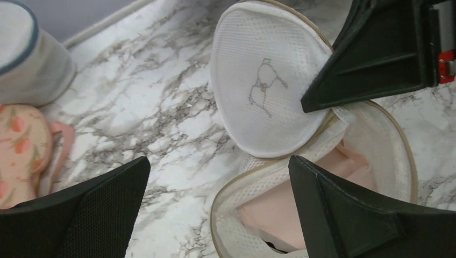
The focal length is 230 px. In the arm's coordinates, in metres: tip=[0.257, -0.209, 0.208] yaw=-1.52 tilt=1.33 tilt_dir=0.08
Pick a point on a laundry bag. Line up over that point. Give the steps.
Laundry bag: pixel (272, 48)
Where the gripper would land: (236, 191)
Gap right in the picture ≈ 0.044 m
Gap up in the picture ≈ 0.107 m
Picture right, in the arm's axes = (cos(yaw), sin(yaw)) = (cos(-1.52), sin(-1.52)) = (0.051, -0.999)
Picture up, in the arm's axes = (-sin(yaw), cos(yaw)) = (0.999, 0.051)
Move = gap right * picture right + gap up * picture up = 0.044 * (0.051, -0.999) + 0.107 * (0.999, 0.051) = (0.109, -0.038) m
New position = tip + move = (0.257, -0.209) + (0.109, -0.038) = (0.366, -0.247) m
Distance to move = sqrt(0.109^2 + (-0.038)^2) = 0.115 m
Already lined up (within 0.02 m)? 0.115 >= 0.02, so no
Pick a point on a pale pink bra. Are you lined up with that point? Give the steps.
Pale pink bra: pixel (268, 213)
Where the gripper would land: (236, 191)
Gap right in the picture ≈ 0.031 m
Gap up in the picture ≈ -0.018 m
Picture right, in the arm's axes = (cos(yaw), sin(yaw)) = (cos(-1.52), sin(-1.52)) = (0.051, -0.999)
Picture up, in the arm's axes = (-sin(yaw), cos(yaw)) = (0.999, 0.051)
Move = gap right * picture right + gap up * picture up = 0.031 * (0.051, -0.999) + (-0.018) * (0.999, 0.051) = (-0.016, -0.032) m
New position = tip + move = (0.257, -0.209) + (-0.016, -0.032) = (0.241, -0.241) m
Distance to move = sqrt((-0.016)^2 + (-0.032)^2) = 0.036 m
Lined up (within 0.02 m)? 0.036 >= 0.02, so no
